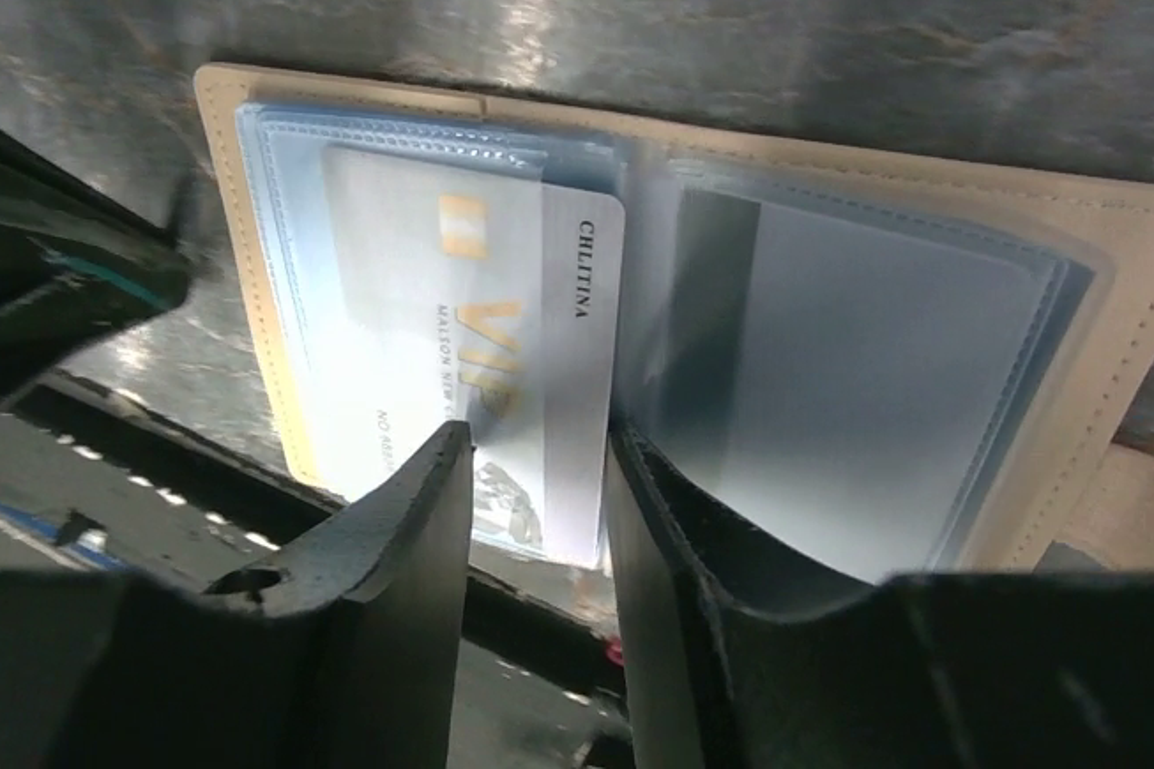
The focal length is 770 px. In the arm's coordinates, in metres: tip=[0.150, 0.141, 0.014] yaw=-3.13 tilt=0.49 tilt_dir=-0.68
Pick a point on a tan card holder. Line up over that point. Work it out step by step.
Tan card holder: at (1098, 499)
Spot straight below the gripper: (542, 432)
Offset right in the image ≈ 0.094 m
Offset up in the image ≈ 0.008 m, ignoring height (the point only appears below the landing spot because of the viewpoint)
Image right, in the arm's axes = (cos(yaw), sin(yaw)) = (cos(-3.13), sin(-3.13)) = (-1.000, -0.012)
Image up, in the arm's axes = (-sin(yaw), cos(yaw)) = (0.012, -1.000)
Move = offset right × image right + offset up × image up = 0.094 × (-1.000, -0.012) + 0.008 × (0.012, -1.000) = (-0.094, -0.009) m
New position = tip + move = (0.150, 0.141) + (-0.094, -0.009) = (0.056, 0.132) m
Distance to move = √((-0.094)² + (-0.009)²) = 0.094 m
Already lined up (within 0.02 m)? 0.094 ≥ 0.02, so no
